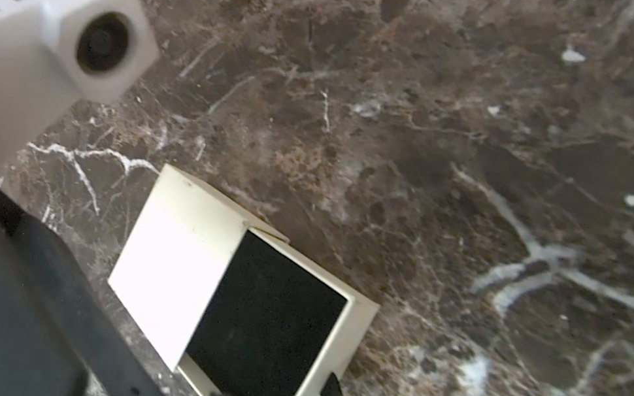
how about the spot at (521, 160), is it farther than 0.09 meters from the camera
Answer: Yes
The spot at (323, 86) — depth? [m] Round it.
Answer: 0.26 meters
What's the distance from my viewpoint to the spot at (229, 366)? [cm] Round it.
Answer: 21 centimeters
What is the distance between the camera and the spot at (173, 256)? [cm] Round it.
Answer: 23 centimeters
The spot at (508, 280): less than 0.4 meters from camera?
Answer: Yes
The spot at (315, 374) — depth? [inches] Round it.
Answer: 7 inches
